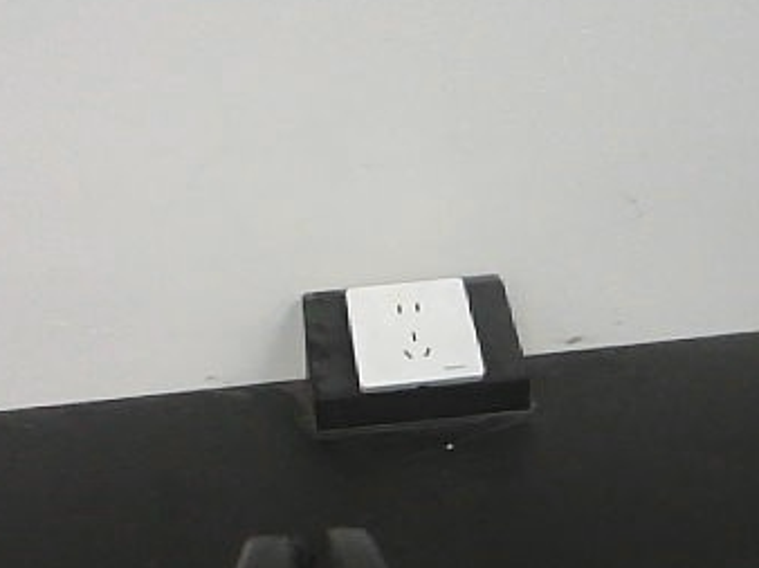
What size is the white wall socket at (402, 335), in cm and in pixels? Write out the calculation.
True size ≈ 8.5 cm
Edges: (353, 341), (475, 328)
Apparent size = √((475 - 353)² + (341 - 328)²) = 123 px
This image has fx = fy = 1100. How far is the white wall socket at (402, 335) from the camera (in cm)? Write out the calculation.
Depth = focal length · true size / apparent size = 1100 · 8.5 / 123 = 76.0 cm
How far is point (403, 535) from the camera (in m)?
0.620
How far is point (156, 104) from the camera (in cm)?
74.7
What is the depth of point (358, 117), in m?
0.760
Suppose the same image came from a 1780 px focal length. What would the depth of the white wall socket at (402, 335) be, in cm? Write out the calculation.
Depth = focal length · true size / apparent size = 1780 · 8.5 / 123 = 123.0 cm
